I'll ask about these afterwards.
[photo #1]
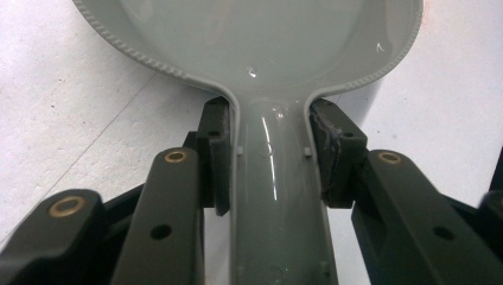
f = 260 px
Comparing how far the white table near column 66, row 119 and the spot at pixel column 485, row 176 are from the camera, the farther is the spot at pixel column 485, row 176.
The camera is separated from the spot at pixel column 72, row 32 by 13.6 cm.
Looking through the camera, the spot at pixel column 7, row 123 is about 11.9 cm away.
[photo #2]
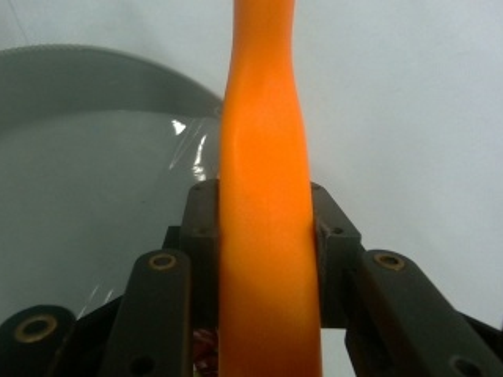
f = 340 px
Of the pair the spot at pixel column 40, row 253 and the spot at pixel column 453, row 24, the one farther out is the spot at pixel column 453, row 24.
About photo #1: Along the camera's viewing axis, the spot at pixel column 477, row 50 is 18.2 cm out.
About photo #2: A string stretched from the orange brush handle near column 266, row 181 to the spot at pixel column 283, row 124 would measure 1.7 cm.
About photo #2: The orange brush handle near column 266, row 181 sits 8.7 cm from the camera.
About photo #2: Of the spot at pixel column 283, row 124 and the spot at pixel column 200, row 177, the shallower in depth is the spot at pixel column 283, row 124.
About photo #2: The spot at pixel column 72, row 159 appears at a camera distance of 17.8 cm.
